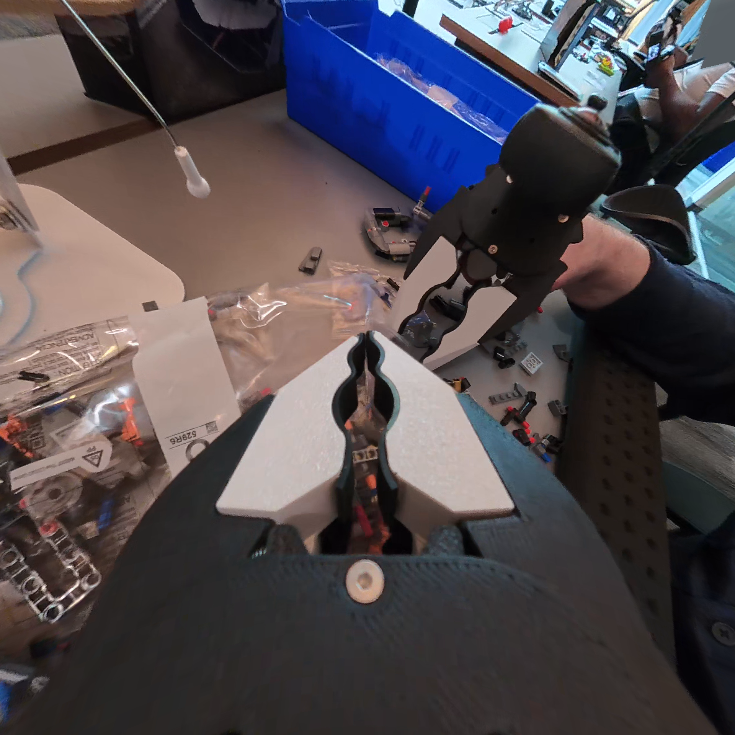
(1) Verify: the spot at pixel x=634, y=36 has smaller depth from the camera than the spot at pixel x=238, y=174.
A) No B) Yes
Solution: A)
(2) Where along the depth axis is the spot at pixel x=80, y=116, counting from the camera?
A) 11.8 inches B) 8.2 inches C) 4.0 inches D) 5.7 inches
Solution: A)
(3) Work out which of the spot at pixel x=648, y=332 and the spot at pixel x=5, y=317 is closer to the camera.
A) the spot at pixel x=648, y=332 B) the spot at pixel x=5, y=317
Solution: B)
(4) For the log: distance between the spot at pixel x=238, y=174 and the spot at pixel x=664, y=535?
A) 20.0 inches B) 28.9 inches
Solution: A)
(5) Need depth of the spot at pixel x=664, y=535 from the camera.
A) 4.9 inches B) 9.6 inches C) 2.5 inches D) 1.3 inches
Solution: B)
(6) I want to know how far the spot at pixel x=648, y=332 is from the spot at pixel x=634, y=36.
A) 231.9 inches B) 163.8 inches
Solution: A)
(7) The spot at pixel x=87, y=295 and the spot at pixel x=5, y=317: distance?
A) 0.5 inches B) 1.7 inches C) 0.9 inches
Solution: B)
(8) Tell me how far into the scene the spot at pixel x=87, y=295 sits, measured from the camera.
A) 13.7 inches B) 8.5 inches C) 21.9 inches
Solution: B)
